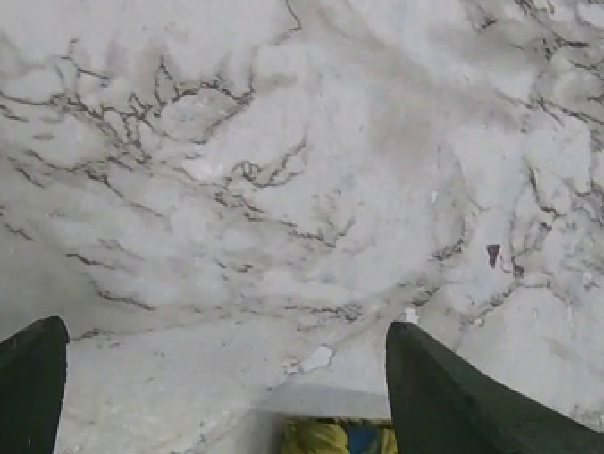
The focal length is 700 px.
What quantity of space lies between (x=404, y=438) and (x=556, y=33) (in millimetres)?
207

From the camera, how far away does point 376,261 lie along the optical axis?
9.51 inches

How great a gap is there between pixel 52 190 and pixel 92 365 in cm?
4.9

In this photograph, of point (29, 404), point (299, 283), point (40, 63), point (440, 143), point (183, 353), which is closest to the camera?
point (29, 404)

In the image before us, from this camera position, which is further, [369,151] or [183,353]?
[369,151]

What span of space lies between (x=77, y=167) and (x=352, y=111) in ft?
0.303

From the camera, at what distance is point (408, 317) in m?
0.252

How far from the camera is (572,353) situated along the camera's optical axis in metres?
0.308

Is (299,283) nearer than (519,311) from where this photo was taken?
Yes

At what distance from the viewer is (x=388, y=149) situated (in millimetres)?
240

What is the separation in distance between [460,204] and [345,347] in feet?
0.228

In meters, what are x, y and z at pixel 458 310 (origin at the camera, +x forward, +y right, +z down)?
(0.266, 0.058, 0.031)

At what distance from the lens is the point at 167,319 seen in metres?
0.199

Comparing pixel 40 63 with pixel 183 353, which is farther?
pixel 183 353

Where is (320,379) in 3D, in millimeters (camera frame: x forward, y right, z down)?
(232, 6, 51)

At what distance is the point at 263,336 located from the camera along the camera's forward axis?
21.8 centimetres

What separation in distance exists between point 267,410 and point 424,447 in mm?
112

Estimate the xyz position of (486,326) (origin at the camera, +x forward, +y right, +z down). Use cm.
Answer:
(27.6, 7.1, 3.9)

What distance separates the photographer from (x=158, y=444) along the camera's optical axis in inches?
7.92

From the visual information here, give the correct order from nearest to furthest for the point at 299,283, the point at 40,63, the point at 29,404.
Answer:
the point at 29,404
the point at 40,63
the point at 299,283

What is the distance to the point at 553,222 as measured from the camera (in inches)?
11.51

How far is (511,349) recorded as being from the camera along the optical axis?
0.285 m

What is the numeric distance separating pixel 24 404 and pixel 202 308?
0.294ft
